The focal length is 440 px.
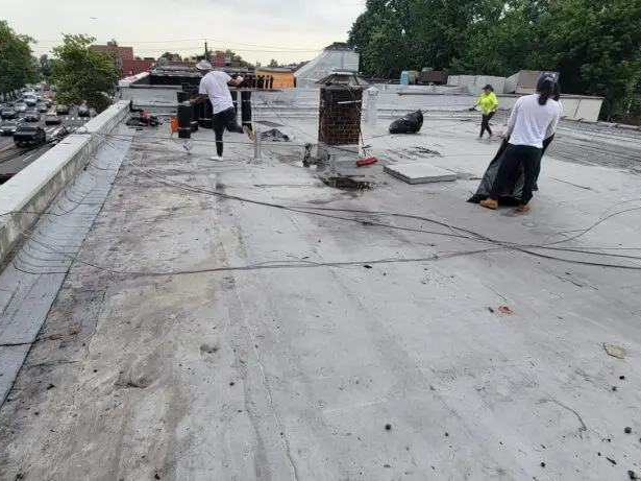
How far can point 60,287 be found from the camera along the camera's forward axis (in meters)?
3.20

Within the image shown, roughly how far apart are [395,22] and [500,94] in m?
37.7

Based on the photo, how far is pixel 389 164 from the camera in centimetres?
798

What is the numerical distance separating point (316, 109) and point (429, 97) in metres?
5.06

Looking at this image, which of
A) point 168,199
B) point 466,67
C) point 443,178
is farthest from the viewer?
point 466,67

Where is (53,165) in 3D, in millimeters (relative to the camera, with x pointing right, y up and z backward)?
(-3192, 898, -5083)

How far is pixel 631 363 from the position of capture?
9.01ft

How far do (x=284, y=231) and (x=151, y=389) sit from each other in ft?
8.13

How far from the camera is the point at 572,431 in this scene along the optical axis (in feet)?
7.21

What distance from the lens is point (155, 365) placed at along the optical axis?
2.44 metres

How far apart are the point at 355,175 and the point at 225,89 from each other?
9.52ft

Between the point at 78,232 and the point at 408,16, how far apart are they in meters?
56.3

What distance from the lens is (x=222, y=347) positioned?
2.63 metres

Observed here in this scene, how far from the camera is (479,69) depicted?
134 feet

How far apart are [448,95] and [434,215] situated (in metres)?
14.4

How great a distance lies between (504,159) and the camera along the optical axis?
571 centimetres

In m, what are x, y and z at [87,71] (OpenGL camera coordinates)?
(-22.25, 16.06, -40.58)

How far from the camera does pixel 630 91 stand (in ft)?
96.3

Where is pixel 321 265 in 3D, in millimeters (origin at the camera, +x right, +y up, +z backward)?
(-1, -216, -3815)

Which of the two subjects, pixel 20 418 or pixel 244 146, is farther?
pixel 244 146

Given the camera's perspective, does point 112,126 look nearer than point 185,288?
No

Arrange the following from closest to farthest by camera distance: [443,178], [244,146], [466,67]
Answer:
[443,178] → [244,146] → [466,67]
